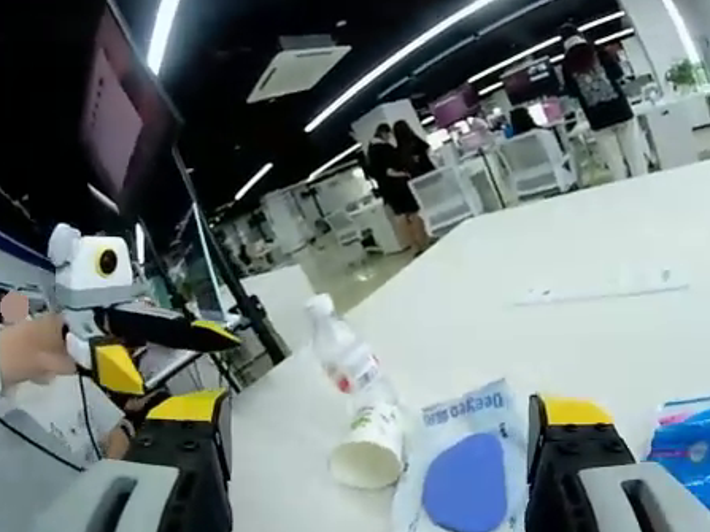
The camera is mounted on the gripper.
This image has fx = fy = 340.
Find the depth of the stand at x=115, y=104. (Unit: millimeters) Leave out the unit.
530
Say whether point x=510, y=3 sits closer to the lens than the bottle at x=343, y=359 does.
No.
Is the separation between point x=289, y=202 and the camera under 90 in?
No.
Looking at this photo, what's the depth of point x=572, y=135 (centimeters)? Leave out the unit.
240.1
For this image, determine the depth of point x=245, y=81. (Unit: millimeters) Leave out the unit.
3098
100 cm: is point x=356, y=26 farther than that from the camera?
Yes.
